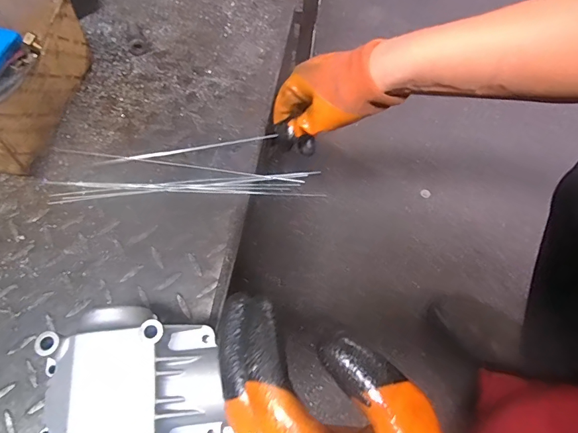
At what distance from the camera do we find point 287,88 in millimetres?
424

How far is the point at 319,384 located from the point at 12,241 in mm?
456

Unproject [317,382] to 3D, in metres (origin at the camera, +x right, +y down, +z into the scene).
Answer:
(0.041, 0.249, 0.612)

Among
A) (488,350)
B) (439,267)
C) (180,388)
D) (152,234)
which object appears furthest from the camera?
(439,267)

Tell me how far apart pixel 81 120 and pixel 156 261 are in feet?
0.708

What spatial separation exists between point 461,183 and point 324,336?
1.278ft

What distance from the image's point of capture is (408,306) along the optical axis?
660 millimetres

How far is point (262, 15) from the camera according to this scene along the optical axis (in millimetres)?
582

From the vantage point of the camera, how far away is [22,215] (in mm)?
420

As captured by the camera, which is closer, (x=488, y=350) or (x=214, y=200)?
(x=214, y=200)

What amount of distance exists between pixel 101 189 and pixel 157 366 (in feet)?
0.777

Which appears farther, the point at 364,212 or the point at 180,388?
the point at 364,212

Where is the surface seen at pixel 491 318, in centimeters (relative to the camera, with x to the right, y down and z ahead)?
(30.8, 15.6, 65.2)

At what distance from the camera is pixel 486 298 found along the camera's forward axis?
680 millimetres

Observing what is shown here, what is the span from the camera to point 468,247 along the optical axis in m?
0.726

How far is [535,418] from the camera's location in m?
0.439

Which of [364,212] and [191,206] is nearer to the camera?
[191,206]

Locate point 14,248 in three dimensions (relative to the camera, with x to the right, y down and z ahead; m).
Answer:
(-0.292, 0.034, 0.405)

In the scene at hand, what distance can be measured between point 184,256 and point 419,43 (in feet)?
0.984

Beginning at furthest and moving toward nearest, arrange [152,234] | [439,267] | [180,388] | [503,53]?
[439,267]
[152,234]
[503,53]
[180,388]

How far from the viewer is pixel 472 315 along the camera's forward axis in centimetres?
64.6

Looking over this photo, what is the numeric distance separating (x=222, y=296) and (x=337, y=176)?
1.337 ft

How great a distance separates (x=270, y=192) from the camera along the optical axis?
46.3 centimetres
